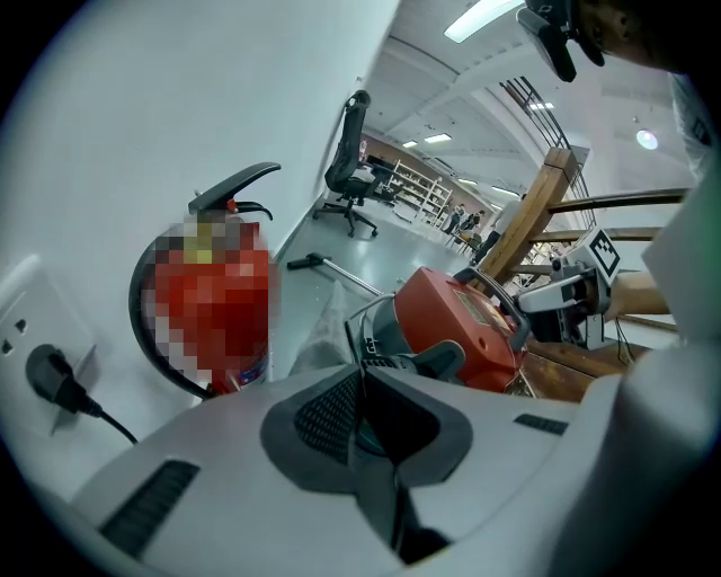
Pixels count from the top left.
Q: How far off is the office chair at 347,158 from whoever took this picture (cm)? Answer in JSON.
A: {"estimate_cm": 113.2}
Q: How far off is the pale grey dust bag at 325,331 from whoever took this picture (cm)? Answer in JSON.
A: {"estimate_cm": 13.0}
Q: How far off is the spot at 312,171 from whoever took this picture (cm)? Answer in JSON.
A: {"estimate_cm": 93.0}
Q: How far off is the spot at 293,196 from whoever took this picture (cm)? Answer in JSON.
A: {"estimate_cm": 69.7}
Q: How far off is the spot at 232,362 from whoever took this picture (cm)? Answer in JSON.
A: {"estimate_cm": 15.6}
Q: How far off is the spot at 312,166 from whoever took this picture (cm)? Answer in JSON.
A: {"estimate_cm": 86.2}
